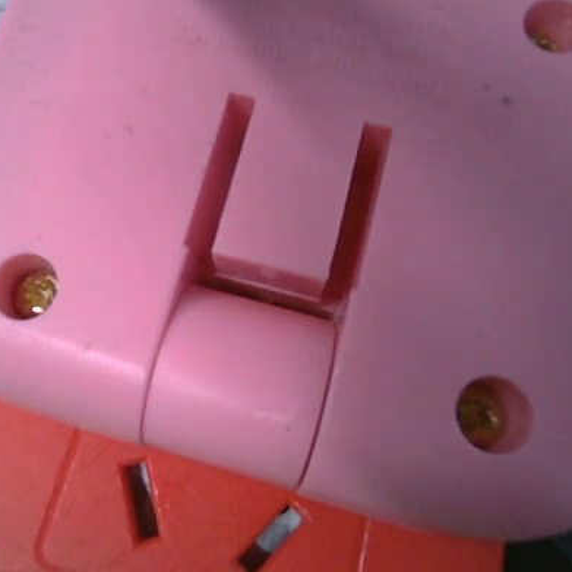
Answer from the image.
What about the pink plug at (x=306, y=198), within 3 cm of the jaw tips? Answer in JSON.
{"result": false}
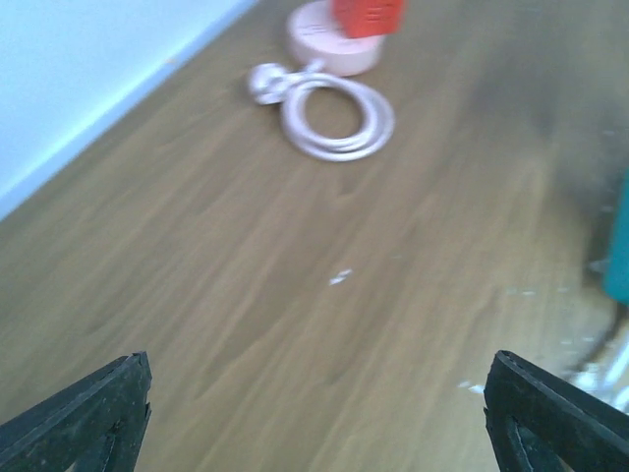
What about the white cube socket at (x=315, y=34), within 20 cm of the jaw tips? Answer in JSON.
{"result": false}
